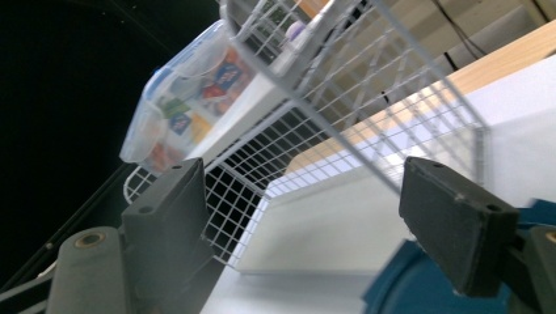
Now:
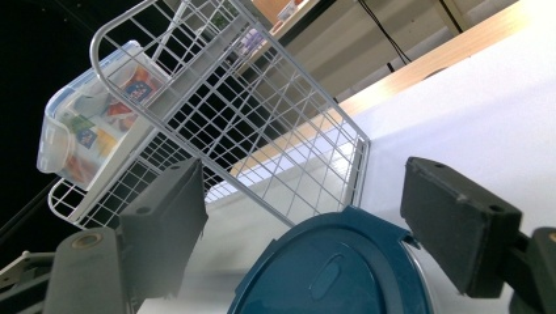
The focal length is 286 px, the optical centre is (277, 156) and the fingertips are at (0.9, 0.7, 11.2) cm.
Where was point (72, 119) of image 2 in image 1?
[168, 103]
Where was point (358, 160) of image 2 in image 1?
[477, 148]
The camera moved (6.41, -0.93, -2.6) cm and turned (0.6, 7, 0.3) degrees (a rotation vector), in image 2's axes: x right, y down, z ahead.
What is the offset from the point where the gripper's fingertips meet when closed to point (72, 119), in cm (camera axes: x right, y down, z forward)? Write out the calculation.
Same point in image 1: (168, 103)
Lens distortion: small
With the camera's turn undone = (168, 103) rotated by (-0.6, -7, -0.3) degrees = (126, 104)
Parallax in x = 126 - 72 = 54 px
Pixels from centre = 126 - 277 = -151 px
Depth = (focal length · move right - pixels from centre · move ahead) / parallax = (286 · 6.41 - (-151) · (-2.6)) / 54 = (1833.26 - 392.6) / 54 = 1440.66 / 54 = 26.7 cm
Right of the camera ≈ -19.3 cm
Down from the camera ≈ -3.5 cm
From the fingertips = (right, down, depth) - fingertips = (-19.3, -3.5, 26.7) - (0.9, 0.7, 11.2) = (-20.2, -4.2, 15.5) cm
Is that point where the fingertips would close? no
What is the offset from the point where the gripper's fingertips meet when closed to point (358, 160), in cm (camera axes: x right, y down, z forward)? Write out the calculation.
Same point in image 1: (477, 148)
Lens distortion: small
With the camera's turn undone = (477, 148) rotated by (-0.6, -7, -0.3) degrees = (429, 151)
Parallax in x = 429 - 358 = 71 px
Pixels from centre = 429 - 277 = 152 px
Depth = (focal length · move right - pixels from centre · move ahead) / parallax = (286 · 6.41 - 152 · (-2.6)) / 71 = (1833.26 - (-395.2)) / 71 = 2228.46 / 71 = 31.4 cm
Right of the camera = (x - centre x) · depth / focal length = (358 - 277) · 31.4 / 286 = 8.9 cm
Down from the camera = (y - centre y) · depth / focal length = (160 - 156) · 31.4 / 286 = 0.4 cm
From the fingertips = (right, down, depth) - fingertips = (8.9, 0.4, 31.4) - (0.9, 0.7, 11.2) = (8.0, -0.3, 20.2) cm
Is that point where the fingertips would close? no
